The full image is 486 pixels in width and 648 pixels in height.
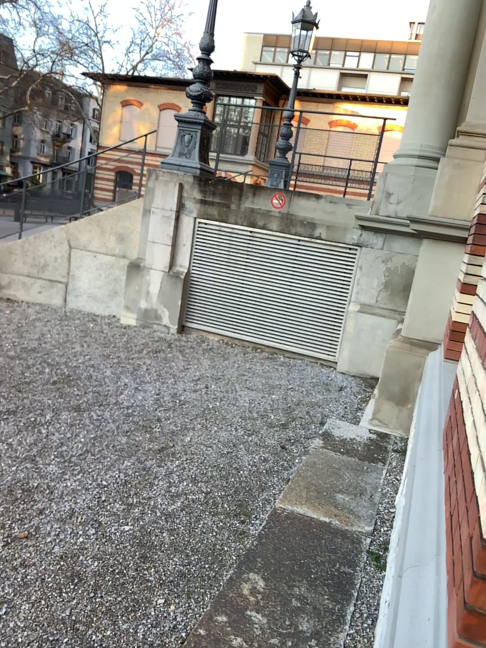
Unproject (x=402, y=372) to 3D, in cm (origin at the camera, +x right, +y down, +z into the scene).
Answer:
(144, 50, 486)

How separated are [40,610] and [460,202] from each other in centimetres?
415

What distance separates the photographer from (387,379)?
16.2ft

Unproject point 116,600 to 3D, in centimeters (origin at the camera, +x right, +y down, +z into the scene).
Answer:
(-55, 123, 235)

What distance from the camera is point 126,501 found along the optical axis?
313 cm

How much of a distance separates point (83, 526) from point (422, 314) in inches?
132

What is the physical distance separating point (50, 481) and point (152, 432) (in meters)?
1.05

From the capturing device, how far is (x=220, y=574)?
262 centimetres

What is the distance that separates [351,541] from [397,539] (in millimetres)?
1324

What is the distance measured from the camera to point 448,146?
15.3 feet

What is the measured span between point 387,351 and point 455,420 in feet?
8.93

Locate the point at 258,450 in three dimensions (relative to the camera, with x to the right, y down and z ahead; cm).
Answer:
(12, 103, 416)

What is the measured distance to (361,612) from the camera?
2.46 meters

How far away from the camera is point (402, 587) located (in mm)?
1530

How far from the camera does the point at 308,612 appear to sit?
2.41 metres

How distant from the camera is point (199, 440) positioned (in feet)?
13.7

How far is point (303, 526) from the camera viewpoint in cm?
311

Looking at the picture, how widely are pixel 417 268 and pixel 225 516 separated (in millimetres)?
2895
